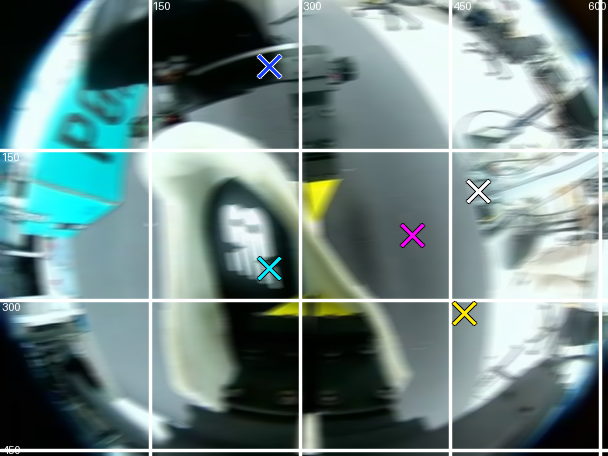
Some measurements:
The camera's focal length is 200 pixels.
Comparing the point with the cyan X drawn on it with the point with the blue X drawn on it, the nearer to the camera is the point with the blue X drawn on it.
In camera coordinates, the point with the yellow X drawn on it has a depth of 15 centimeters.
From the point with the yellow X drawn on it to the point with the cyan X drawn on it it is 21 centimeters.
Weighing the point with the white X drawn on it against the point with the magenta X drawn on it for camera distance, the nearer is the point with the magenta X drawn on it.
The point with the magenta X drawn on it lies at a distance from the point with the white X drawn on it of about 93 centimeters.
